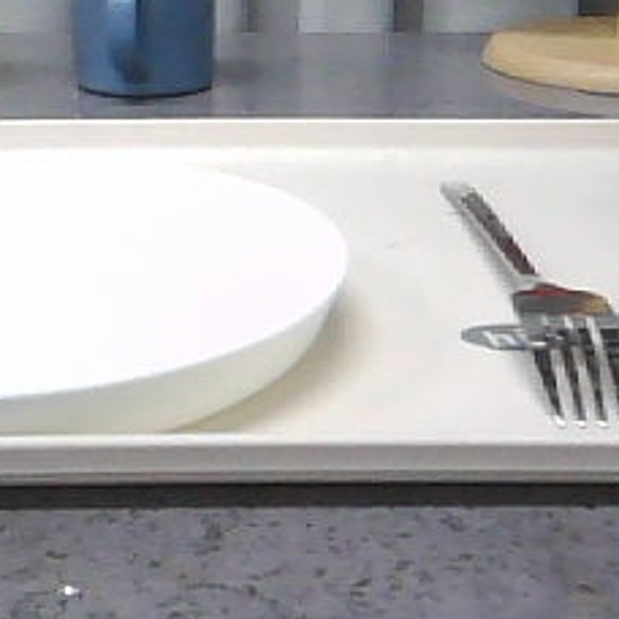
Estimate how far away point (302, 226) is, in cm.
38.1
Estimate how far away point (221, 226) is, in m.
0.41
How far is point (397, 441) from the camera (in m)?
0.27
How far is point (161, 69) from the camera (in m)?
0.61
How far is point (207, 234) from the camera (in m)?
0.41
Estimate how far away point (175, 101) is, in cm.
61.7
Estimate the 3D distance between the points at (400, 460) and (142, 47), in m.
0.38
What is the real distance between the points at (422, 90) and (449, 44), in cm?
4.6
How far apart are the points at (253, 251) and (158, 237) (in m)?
0.04
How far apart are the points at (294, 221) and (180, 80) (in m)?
0.25
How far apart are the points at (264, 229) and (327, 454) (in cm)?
14.2
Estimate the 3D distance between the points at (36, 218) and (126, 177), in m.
0.03
